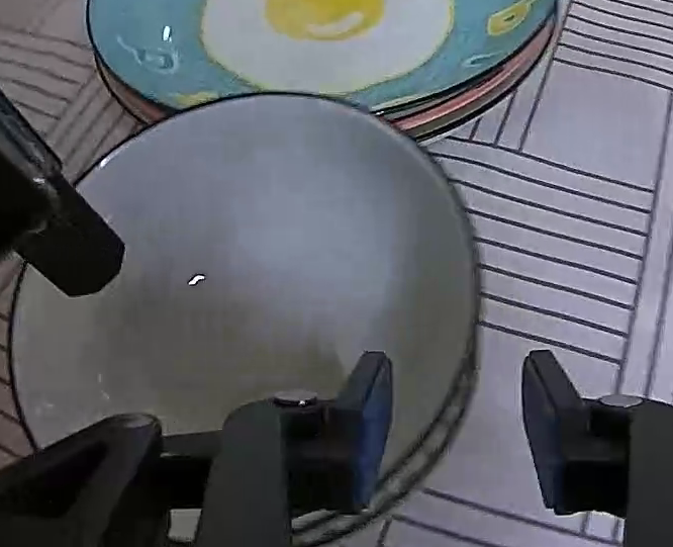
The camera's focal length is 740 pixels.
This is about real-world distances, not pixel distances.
direct distance the spot at pixel (360, 73)–the spot at pixel (358, 88) = 1 cm
measured depth of the spot at pixel (557, 39) = 32 cm
Distance (the spot at pixel (670, 85), the spot at pixel (224, 4)) = 20 cm
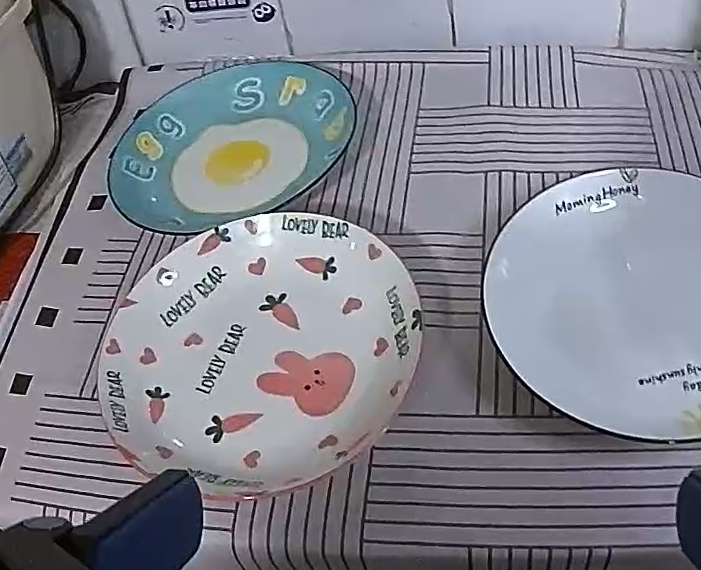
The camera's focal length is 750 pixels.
direct distance the spot at pixel (391, 448)–the spot at pixel (572, 209) = 19 cm
measured depth of the spot at pixel (572, 209) = 46 cm
Distance (the spot at pixel (26, 168), the spot at pixel (133, 73)) = 15 cm
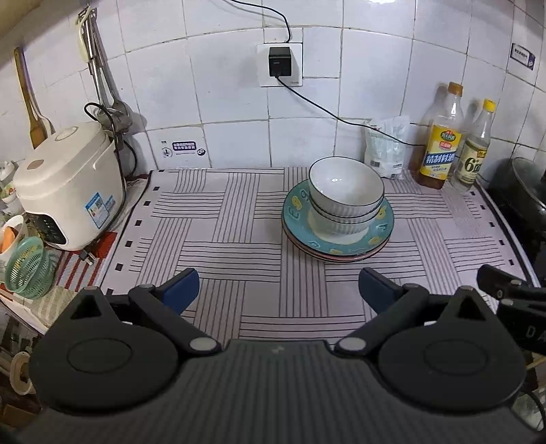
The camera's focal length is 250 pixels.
direct distance the spot at pixel (268, 233)–the spot at pixel (399, 402) = 43 cm
measured depth of the spot at pixel (399, 402) = 4 cm
Distance (the spot at pixel (245, 150), the spot at pixel (248, 189)) = 10 cm
